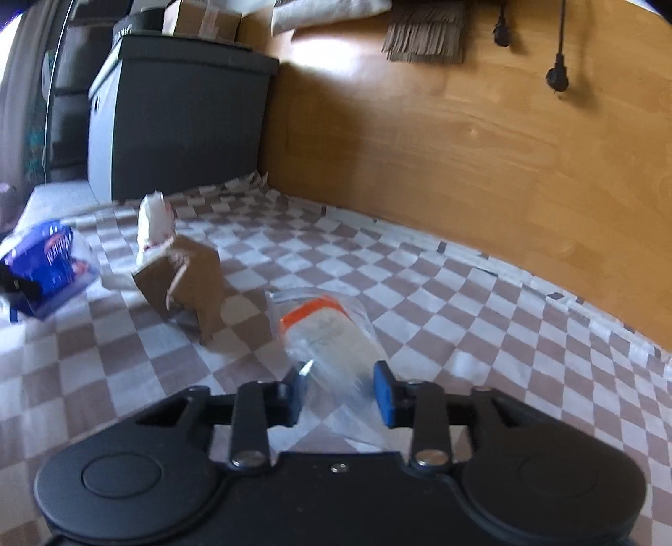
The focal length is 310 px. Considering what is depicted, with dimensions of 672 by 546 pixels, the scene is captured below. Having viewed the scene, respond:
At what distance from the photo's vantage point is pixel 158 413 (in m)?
0.072

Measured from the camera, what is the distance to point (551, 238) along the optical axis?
0.368 meters

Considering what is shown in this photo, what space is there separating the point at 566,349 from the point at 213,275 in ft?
1.268

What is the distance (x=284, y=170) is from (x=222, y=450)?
62.8 centimetres

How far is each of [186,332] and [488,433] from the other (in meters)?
0.236

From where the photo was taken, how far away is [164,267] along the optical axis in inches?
8.80

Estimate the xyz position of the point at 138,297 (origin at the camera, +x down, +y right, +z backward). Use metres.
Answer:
(0.006, -0.200, -0.259)

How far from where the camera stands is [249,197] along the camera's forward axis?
2.098 ft

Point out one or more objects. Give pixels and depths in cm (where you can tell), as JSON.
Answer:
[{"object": "blue wrapper", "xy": [46, 261]}, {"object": "brown paper bag", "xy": [185, 277], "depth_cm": 20.7}, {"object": "white bag", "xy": [156, 219], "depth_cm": 30.4}, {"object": "clear zip bag", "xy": [332, 336]}]

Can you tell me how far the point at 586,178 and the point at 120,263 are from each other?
0.613 meters

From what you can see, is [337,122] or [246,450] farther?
[337,122]

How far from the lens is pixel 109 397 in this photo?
0.153m

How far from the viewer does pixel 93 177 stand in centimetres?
61.8

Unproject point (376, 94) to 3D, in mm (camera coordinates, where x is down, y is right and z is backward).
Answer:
(-346, 58, -468)

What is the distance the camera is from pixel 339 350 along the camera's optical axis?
13.6 cm

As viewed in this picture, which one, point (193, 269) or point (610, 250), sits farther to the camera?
point (610, 250)

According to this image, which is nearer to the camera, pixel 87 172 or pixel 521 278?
pixel 521 278

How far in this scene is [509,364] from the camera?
0.262 metres
